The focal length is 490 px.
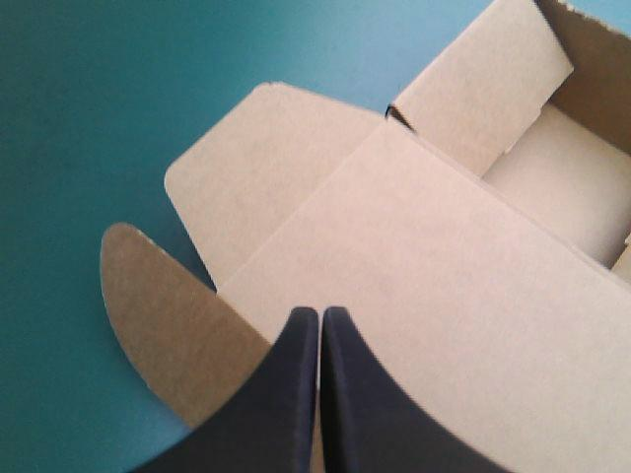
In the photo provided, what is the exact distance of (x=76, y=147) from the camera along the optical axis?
0.470 m

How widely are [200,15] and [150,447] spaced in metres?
0.439

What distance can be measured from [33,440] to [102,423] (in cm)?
5.0

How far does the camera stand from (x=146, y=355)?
380 millimetres

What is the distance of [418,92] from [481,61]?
0.069m

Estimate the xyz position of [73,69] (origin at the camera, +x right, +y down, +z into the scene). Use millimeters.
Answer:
(-251, -150, 512)

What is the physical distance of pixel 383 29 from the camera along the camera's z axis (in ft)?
1.802

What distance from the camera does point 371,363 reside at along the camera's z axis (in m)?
0.091

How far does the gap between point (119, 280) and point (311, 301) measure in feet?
0.536

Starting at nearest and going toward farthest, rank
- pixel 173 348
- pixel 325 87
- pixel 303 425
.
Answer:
pixel 303 425, pixel 173 348, pixel 325 87

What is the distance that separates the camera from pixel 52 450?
14.12 inches

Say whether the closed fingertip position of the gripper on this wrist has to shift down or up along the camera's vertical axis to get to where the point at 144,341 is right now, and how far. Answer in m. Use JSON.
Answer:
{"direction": "down", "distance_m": 0.067}

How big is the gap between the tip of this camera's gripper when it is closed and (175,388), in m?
0.285

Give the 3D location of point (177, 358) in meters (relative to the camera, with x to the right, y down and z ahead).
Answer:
(-0.102, 0.109, 0.368)

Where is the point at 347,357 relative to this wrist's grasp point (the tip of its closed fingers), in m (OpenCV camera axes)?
(0.005, -0.005, -0.030)

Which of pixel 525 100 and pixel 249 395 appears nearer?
pixel 249 395

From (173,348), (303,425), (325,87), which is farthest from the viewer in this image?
(325,87)

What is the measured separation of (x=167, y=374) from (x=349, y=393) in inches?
12.86

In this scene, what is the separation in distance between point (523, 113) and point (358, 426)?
0.416 meters

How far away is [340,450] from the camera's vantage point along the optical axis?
6.8 cm

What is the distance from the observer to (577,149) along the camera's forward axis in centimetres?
48.5

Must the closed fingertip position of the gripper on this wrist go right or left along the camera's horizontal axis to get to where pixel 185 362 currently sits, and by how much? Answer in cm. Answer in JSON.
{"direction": "left", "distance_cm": 9.7}

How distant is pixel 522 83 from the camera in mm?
428

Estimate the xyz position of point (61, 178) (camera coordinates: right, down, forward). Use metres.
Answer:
(-0.234, -0.032, 0.454)

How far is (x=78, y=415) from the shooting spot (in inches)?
14.55

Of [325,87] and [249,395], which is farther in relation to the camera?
[325,87]
